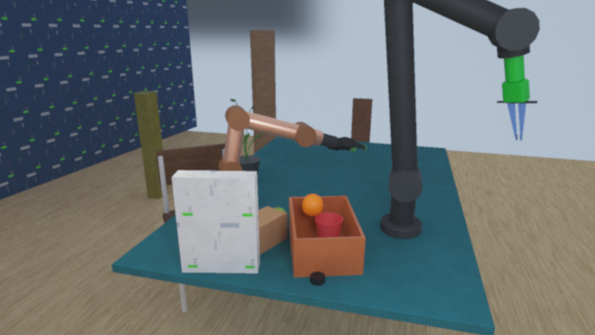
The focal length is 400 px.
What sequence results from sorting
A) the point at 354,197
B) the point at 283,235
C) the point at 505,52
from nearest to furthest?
the point at 505,52 → the point at 283,235 → the point at 354,197

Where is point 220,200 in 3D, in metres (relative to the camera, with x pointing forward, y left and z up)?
(1.087, 0.208, -0.091)

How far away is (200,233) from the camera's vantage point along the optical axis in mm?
1121

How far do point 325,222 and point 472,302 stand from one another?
51.2 cm

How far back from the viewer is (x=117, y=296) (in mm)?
2433

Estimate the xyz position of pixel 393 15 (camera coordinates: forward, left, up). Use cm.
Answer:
(116.6, -27.9, 44.0)

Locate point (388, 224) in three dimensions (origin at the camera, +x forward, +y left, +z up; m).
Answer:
(1.374, -0.314, -0.197)

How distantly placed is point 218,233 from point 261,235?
0.535 ft

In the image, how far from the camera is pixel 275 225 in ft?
4.222

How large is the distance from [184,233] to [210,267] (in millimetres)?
125

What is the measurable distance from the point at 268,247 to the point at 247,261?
5.76 inches

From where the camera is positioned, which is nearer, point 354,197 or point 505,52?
point 505,52

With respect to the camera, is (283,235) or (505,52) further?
(283,235)

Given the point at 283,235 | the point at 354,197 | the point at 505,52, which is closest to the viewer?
the point at 505,52

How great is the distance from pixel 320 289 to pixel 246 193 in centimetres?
32.8

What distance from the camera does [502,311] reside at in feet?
7.505

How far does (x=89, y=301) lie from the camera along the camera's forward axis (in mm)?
2389

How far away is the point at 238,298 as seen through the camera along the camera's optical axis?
2.408m

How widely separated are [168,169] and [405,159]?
5.191ft

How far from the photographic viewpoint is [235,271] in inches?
45.58

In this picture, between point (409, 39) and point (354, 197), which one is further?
point (354, 197)

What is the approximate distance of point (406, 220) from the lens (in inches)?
53.35

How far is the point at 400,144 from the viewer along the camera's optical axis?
1276 millimetres
